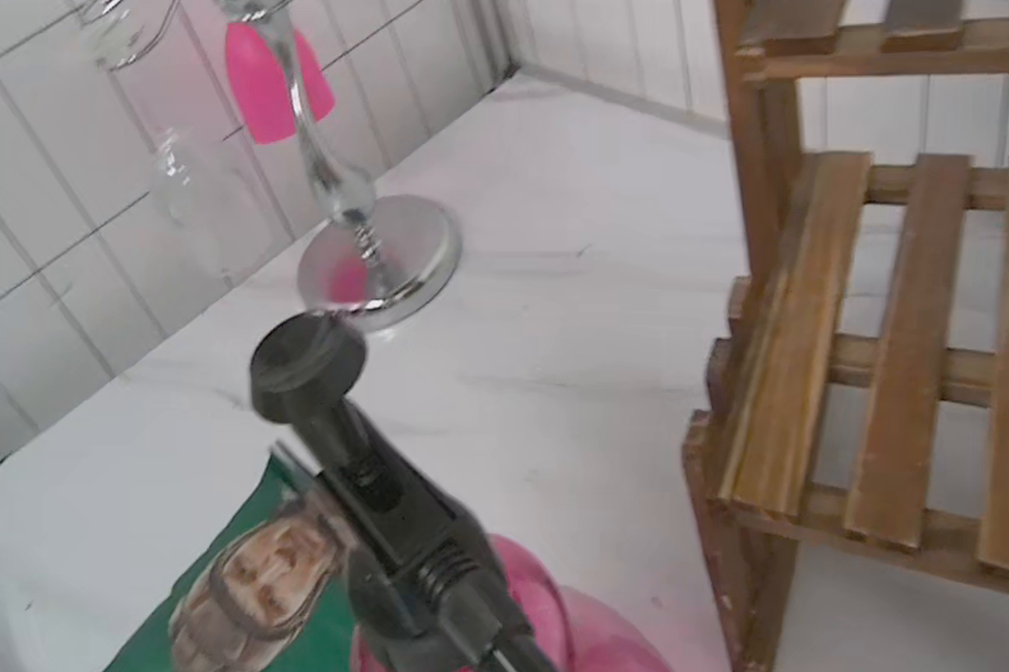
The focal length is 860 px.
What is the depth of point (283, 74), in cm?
68.1
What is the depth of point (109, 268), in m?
0.82
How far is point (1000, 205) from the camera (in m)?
0.40
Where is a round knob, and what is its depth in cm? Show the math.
Location: (308, 361)
Opposite edges: (250, 367), (362, 367)
Size in pixels = 362 - 250 = 112 px
Physical size ≈ 3.1 cm
Distance = focal length * physical size / size in pixels = 860 * 3.1 / 112 = 23.8 cm
